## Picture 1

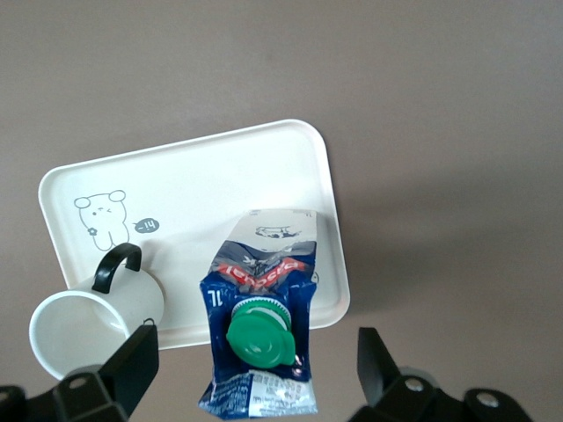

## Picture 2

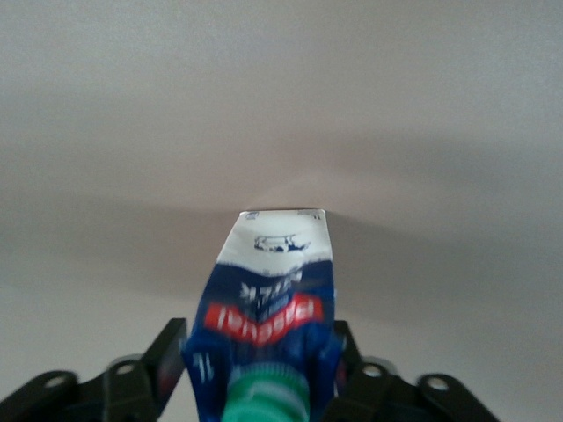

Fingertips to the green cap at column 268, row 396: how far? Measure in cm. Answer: It measures 3.7 cm.
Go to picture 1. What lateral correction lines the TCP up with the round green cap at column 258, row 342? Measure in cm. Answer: It comes to 0.2 cm to the left.
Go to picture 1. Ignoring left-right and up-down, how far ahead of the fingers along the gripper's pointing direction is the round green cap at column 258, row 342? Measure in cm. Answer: About 0.6 cm.
